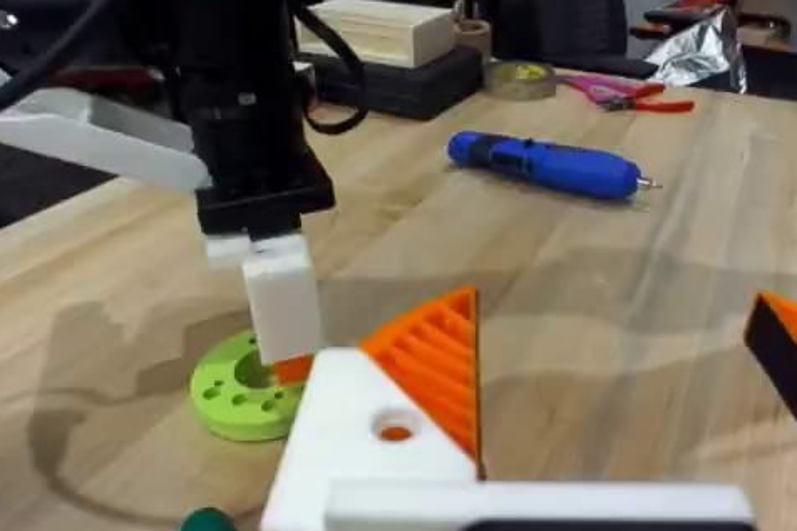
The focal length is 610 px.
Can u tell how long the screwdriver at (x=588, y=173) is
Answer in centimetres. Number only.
22.4

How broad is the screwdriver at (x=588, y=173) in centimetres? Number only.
4.3

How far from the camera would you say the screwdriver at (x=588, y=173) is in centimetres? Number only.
58.8

